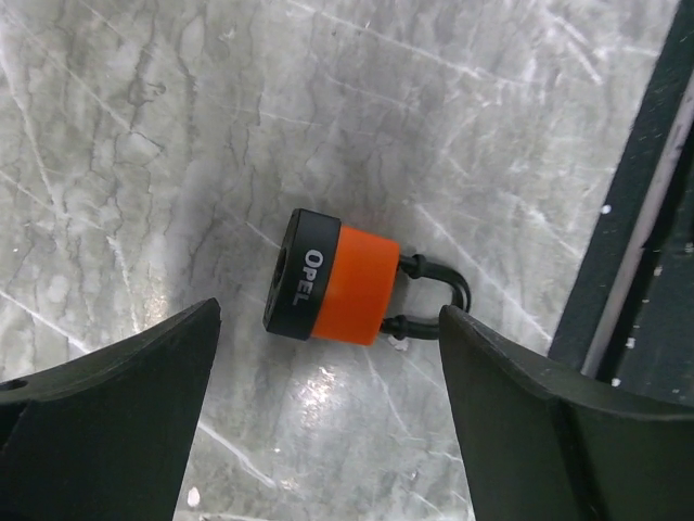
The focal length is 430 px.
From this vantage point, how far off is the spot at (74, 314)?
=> Roughly 15.6 centimetres
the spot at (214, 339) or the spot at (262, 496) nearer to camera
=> The spot at (214, 339)
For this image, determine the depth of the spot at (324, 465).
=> Roughly 18.3 centimetres
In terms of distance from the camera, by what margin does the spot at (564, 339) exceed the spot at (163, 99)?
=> Roughly 4.7 centimetres
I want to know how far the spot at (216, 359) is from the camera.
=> Roughly 16.8 centimetres
